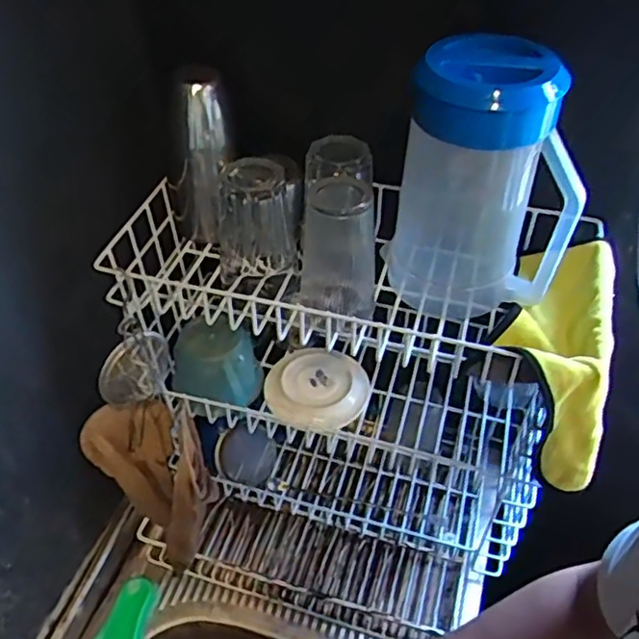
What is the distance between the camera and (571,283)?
0.639 m

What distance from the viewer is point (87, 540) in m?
0.807

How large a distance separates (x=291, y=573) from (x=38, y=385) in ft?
1.399

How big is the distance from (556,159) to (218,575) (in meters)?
0.676

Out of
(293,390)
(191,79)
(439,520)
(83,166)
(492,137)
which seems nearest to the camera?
(492,137)

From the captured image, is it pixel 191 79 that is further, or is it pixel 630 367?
pixel 630 367

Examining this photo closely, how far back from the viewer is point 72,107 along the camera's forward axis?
66.0 centimetres

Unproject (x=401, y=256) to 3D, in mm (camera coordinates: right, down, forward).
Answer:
(103, -79, 792)

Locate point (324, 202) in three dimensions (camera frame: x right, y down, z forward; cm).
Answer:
(0.5, -10.9, 58.7)

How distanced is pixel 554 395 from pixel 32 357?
19.79 inches

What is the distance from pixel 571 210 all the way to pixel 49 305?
1.783 ft

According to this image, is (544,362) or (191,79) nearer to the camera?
(544,362)

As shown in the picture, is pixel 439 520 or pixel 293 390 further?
pixel 439 520

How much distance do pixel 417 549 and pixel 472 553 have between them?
0.075 meters

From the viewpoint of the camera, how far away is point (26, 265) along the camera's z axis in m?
0.669

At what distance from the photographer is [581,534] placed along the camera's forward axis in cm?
100.4

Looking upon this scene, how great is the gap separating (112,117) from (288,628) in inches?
26.04

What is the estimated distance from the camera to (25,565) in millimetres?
686

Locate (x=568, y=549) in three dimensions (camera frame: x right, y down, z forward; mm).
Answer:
(401, 372, 1016)

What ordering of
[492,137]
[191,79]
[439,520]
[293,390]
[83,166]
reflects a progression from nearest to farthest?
[492,137]
[191,79]
[83,166]
[293,390]
[439,520]

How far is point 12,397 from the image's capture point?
24.09 inches

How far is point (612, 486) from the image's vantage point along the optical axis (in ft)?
3.119

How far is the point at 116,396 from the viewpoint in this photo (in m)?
0.698
